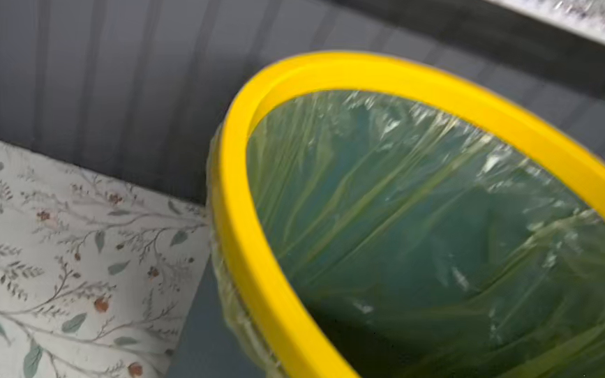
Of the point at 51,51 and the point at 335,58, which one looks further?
the point at 51,51

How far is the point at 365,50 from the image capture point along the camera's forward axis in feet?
1.788

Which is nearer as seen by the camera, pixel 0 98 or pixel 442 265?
pixel 442 265

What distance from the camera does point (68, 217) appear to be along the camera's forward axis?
19.70 inches

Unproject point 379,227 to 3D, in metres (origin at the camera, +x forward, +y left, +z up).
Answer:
(0.414, -0.056, -0.030)

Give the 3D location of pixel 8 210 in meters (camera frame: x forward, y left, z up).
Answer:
(0.467, 0.330, -0.022)

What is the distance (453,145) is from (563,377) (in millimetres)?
151

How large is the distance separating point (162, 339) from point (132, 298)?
5.3cm

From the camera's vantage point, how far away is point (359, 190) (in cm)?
39.4

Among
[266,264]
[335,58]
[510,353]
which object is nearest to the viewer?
[266,264]

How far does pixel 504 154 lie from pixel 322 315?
200 millimetres

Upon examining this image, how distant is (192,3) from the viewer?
0.480m

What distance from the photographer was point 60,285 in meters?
0.441

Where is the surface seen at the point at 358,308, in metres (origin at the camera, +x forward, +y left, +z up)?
(0.457, -0.045, -0.103)

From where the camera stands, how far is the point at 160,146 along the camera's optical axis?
0.586m

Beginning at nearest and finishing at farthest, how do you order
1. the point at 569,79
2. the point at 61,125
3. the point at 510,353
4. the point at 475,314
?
1. the point at 510,353
2. the point at 475,314
3. the point at 61,125
4. the point at 569,79

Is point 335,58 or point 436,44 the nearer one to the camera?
point 335,58

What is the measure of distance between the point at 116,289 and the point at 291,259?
0.638ft

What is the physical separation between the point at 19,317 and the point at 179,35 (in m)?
0.321

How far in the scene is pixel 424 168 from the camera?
0.387m

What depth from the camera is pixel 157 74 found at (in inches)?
20.56

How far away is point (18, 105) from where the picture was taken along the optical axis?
519mm

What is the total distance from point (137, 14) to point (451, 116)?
31.2 cm
